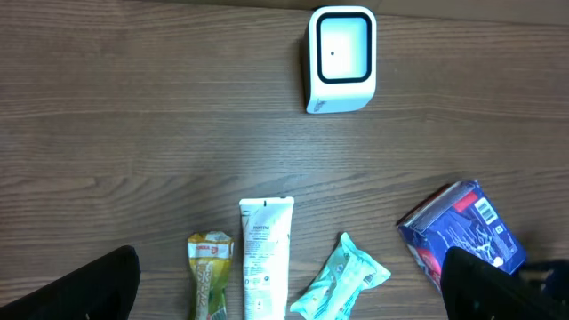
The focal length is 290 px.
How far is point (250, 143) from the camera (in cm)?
41.4
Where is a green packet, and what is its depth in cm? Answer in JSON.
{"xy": [210, 245], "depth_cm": 34.7}
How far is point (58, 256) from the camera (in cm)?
36.4
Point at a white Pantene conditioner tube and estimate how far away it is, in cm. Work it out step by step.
Pixel: (265, 212)
Edge pixels: (244, 260), (288, 258)
Size in pixels = √((288 - 244)² + (260 - 258)²) = 44 px
Real size ≈ 5.7 cm
Distance from the camera = focal length × real size / size in pixels = 290 × 5.7 / 44 = 37.6 cm
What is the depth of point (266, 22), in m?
0.439
